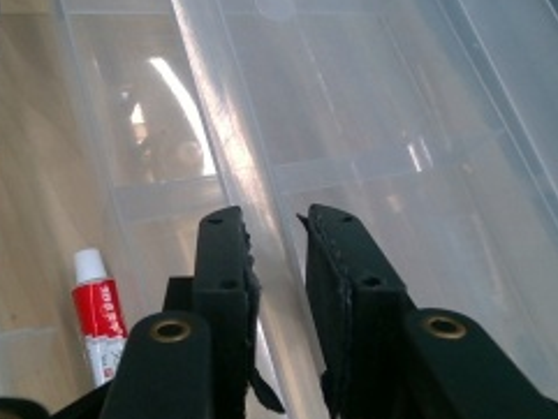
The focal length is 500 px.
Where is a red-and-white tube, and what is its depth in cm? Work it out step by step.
Location: (100, 322)
Endpoints: (80, 320), (120, 310)
Apparent size = √((120 − 80)² + (320 − 310)²) = 41 px
Physical size ≈ 1.9 cm
Depth = focal length × physical size ÷ apparent size = 500 × 1.9 ÷ 41 = 23.2 cm
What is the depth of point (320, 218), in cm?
10.4
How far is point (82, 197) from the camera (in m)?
0.278
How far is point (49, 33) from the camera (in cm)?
31.3
